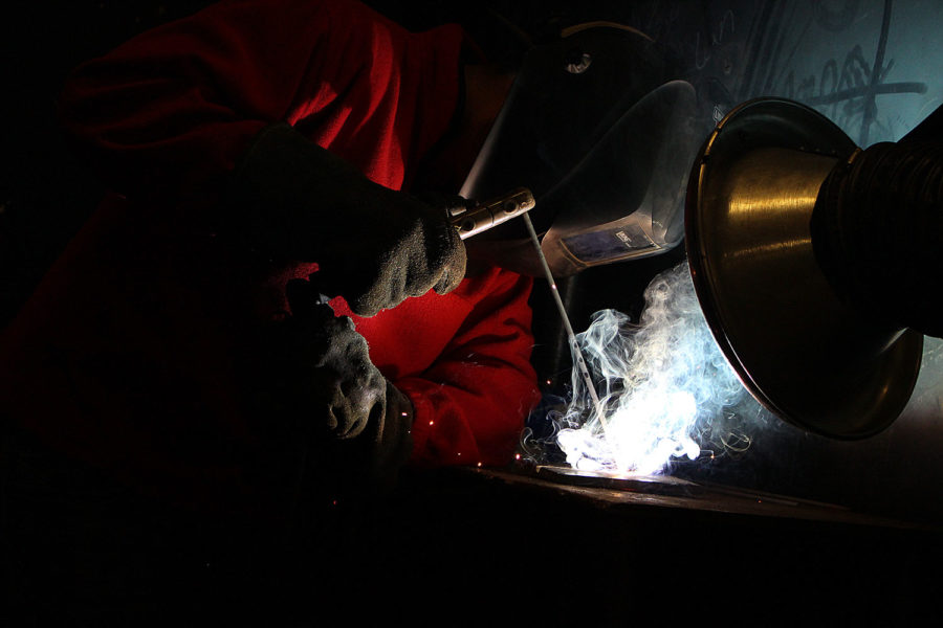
Can you tell me which is farther away, the spot at (183, 243) or the spot at (803, 329)?
=> spot at (183, 243)
Based on this photo, what's the distance between the welding helmet at (589, 153) and the spot at (789, 124) (mm)? Leave out the unit.
=> 206
Is the spot at (282, 196) nearer to the camera than the welding helmet at (589, 153), or the other way round?
=> spot at (282, 196)
please estimate depth for the spot at (789, 124)
In mm, please. Leave out the unit.
=> 743
Could you work out the distance between the spot at (803, 329) and the spot at (282, 196) (mm)? Leave out the unit.
=> 481
